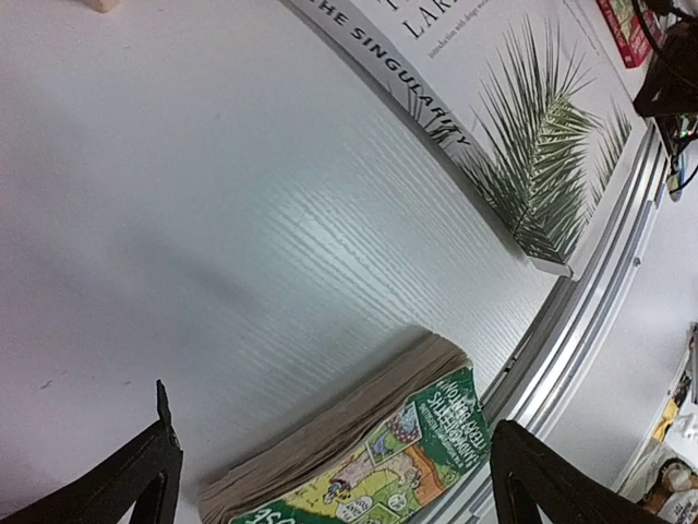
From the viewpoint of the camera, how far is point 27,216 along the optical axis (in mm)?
146

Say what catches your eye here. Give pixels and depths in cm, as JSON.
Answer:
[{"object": "green Treehouse book", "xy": [382, 464], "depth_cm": 21.7}, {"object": "white palm-leaf book", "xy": [513, 120], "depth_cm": 19.7}]

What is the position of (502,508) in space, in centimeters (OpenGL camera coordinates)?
(4.5, -7.0, -8.0)

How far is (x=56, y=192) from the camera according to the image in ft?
0.494

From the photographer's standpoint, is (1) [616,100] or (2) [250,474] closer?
(2) [250,474]

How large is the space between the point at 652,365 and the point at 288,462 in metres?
0.579

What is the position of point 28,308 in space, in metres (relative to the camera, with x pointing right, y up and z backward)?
(-0.168, -0.029, -0.152)

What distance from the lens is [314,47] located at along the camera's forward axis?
188 mm

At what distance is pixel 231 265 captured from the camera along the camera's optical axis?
192mm

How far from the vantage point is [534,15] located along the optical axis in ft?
0.631

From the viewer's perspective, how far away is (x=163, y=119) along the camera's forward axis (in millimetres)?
166

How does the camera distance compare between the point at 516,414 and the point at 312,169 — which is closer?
the point at 312,169

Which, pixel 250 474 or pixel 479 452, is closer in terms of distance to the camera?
pixel 250 474

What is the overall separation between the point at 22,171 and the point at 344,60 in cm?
18.9

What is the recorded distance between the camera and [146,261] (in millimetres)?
174

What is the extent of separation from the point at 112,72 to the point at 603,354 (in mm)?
501

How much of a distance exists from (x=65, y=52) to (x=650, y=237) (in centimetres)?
57.8

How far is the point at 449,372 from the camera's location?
0.213m
